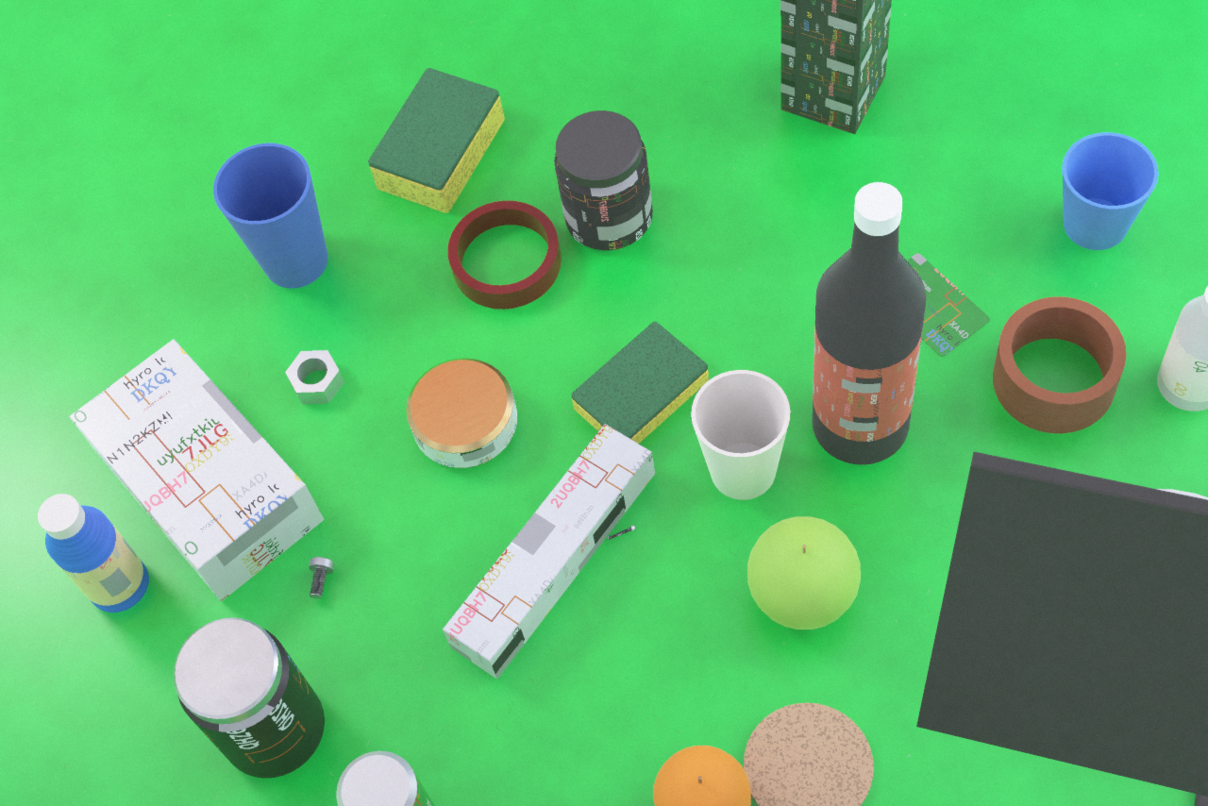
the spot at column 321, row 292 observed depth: 5 feet
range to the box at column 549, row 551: 4 feet
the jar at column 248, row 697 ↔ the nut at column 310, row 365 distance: 1 foot
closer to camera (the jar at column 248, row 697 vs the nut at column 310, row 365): the jar
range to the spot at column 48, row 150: 5 feet
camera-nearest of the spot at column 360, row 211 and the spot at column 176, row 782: the spot at column 176, row 782
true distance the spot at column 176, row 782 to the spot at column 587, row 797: 1 foot
